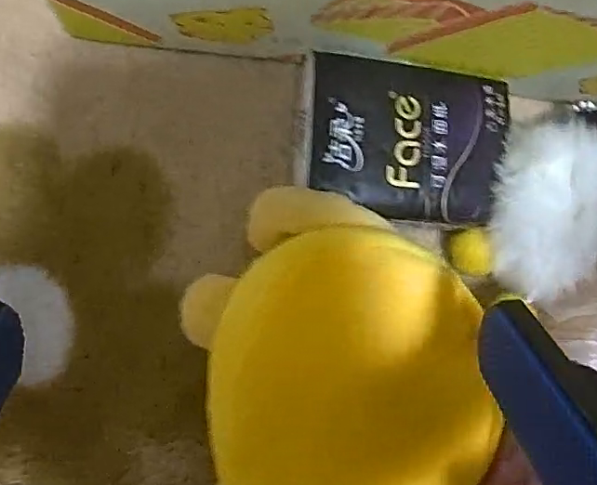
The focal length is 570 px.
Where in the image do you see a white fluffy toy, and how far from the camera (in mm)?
[556, 198], 148 mm

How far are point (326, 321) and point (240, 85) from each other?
0.08 m

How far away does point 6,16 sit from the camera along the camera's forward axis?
0.523 ft

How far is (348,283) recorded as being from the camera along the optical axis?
12.7 cm

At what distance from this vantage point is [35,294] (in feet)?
0.50

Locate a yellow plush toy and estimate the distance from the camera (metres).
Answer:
(342, 402), 0.122 metres

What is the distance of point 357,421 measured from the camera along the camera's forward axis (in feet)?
0.40

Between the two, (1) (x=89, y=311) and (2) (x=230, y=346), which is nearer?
(2) (x=230, y=346)

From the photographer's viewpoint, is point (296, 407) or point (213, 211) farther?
point (213, 211)

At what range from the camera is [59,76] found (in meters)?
0.16

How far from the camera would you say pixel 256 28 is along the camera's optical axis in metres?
0.14

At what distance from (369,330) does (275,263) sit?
0.03m

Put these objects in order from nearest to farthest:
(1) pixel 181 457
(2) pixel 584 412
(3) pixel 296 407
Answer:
(2) pixel 584 412 < (3) pixel 296 407 < (1) pixel 181 457

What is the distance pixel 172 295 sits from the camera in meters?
0.16

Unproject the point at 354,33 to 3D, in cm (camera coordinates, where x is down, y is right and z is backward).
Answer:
(-5.4, 1.5, -14.3)

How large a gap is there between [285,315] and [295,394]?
0.02 metres

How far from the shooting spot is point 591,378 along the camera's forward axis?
3.43 inches

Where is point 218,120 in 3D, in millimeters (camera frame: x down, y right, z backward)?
(-37, -24, -169)

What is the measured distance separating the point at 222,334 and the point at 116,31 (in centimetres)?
9.0

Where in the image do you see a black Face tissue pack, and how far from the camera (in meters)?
[400,143], 0.156 meters
